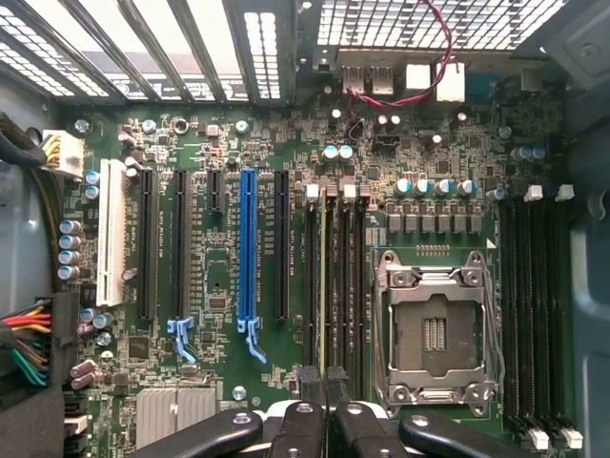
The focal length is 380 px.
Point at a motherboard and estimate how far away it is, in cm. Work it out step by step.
Location: (254, 245)
Edges: (60, 275), (564, 270)
Apparent size = √((564 − 60)² + (275 − 270)²) = 504 px
Actual size ≈ 31.5 cm
Depth = focal length × actual size ÷ apparent size = 380 × 31.5 ÷ 504 = 23.8 cm
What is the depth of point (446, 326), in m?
0.24
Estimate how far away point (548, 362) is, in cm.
23.8
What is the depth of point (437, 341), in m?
0.24
